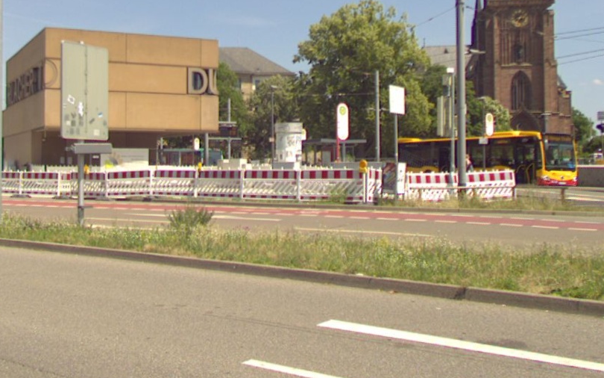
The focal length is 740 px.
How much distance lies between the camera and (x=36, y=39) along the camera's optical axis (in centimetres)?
3531

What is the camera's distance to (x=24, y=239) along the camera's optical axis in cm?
1158

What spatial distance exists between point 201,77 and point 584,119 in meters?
17.7

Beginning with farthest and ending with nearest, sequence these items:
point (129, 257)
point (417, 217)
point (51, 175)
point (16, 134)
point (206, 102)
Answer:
point (16, 134)
point (206, 102)
point (51, 175)
point (417, 217)
point (129, 257)

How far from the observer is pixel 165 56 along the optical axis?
3685 centimetres

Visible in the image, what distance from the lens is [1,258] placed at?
33.9 ft

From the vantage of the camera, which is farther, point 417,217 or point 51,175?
point 51,175

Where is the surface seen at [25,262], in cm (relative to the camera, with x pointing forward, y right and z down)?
(991, -381, 99)

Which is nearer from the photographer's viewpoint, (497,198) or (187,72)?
(497,198)

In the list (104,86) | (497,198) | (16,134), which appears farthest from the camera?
(16,134)

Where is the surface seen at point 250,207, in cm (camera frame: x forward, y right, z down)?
(2358, -170, 56)

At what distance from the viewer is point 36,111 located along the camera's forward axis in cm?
3526

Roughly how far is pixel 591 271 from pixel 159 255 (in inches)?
207

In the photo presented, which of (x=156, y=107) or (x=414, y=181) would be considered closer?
(x=414, y=181)

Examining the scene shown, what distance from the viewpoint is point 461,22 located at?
2417 cm

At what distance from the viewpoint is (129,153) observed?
36.7 meters

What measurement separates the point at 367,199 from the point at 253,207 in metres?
3.71

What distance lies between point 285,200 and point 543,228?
28.4 ft

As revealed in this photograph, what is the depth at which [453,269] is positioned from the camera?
837 centimetres

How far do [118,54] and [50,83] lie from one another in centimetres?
375

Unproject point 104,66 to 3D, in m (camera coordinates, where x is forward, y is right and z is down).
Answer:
(12.83, -3.53, -2.12)

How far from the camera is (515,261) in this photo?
394 inches

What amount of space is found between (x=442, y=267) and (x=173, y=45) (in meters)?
30.4
